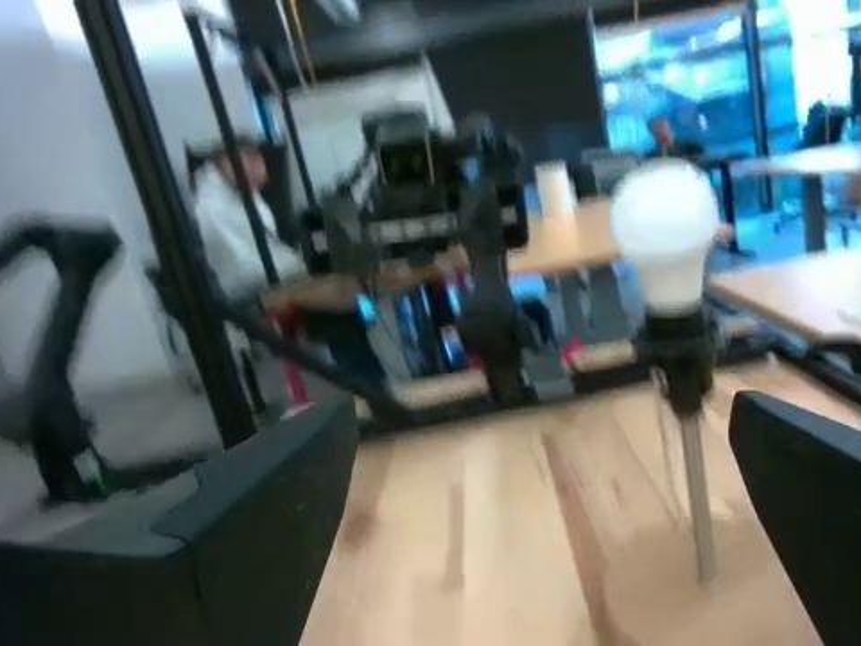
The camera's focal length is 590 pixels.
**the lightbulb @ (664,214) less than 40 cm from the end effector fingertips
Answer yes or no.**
yes

